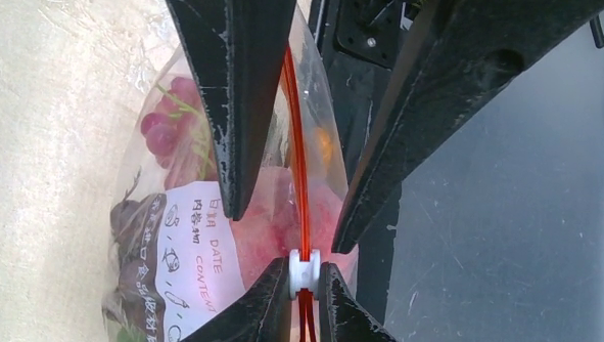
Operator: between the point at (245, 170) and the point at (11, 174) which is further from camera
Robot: point at (11, 174)
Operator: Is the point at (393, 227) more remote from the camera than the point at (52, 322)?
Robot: yes
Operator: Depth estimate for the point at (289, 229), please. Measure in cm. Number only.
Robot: 15.1
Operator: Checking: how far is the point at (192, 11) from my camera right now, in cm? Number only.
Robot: 8.8
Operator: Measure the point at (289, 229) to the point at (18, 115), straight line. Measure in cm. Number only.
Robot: 25.6
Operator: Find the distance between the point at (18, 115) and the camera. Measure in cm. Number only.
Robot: 31.3
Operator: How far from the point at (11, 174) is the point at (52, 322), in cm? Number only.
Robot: 10.3
